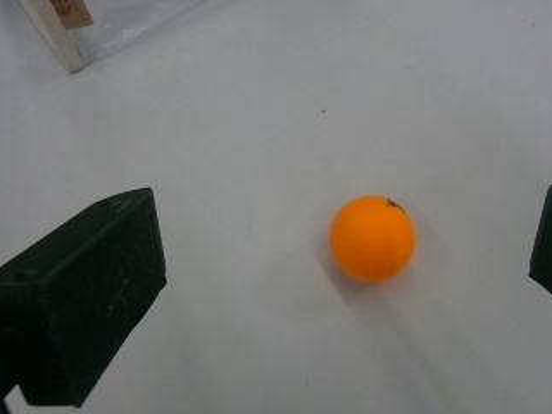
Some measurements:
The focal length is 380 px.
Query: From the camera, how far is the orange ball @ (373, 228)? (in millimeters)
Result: 164 millimeters
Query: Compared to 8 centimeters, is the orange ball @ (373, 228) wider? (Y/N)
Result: N
